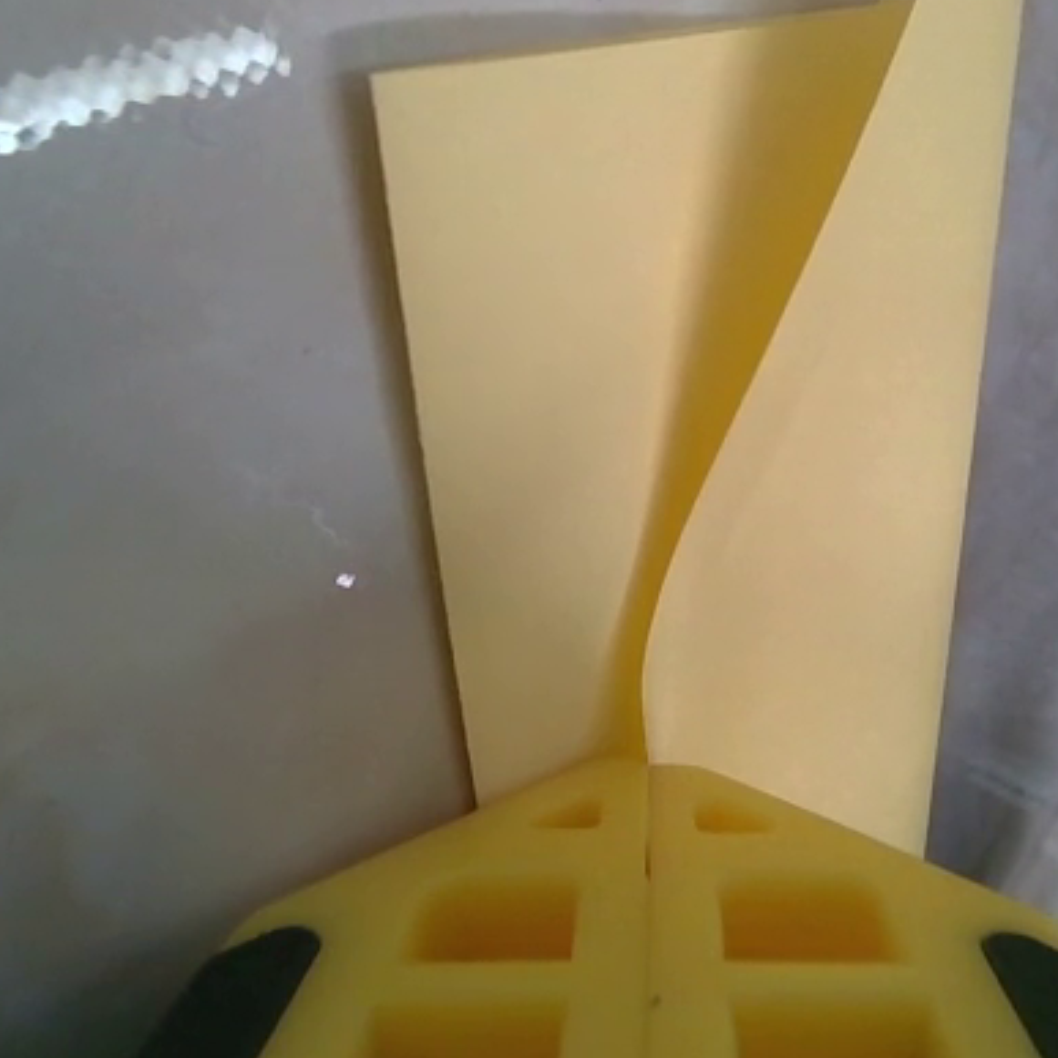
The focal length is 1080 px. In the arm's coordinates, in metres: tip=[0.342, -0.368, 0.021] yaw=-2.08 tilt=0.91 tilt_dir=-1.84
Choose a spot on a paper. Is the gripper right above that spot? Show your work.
Paper: at (698, 252)
Spot straight below the gripper: (619, 801)
Gap right in the picture ≈ 0.009 m
Gap up in the picture ≈ 0.048 m
Picture right, in the arm's axes = (cos(yaw), sin(yaw)) = (cos(-2.08), sin(-2.08)) = (-0.487, -0.873)
Picture up, in the arm's axes = (-sin(yaw), cos(yaw)) = (0.873, -0.487)
Move = gap right · picture right + gap up · picture up = 0.009 · (-0.487, -0.873) + 0.048 · (0.873, -0.487) = (0.038, -0.031) m
New position = tip + move = (0.342, -0.368) + (0.038, -0.031) = (0.380, -0.399) m
Distance to move = √(0.038² + (-0.031)²) = 0.049 m
Lined up (within 0.02 m)? 0.049 ≥ 0.02, so no
